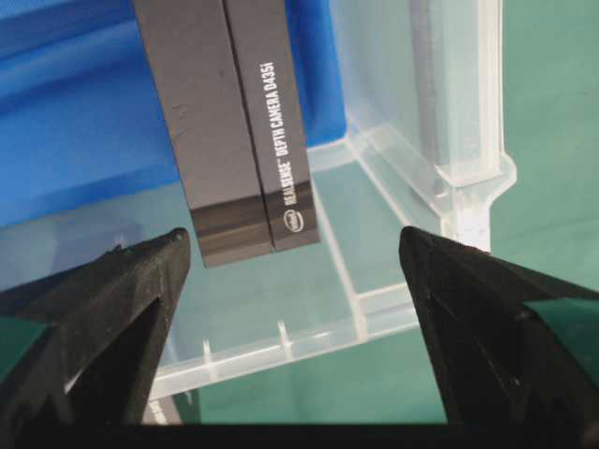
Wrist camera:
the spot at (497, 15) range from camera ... 18 cm
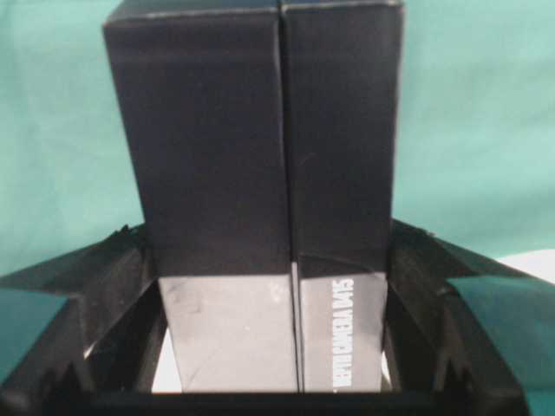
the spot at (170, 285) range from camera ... 13 cm
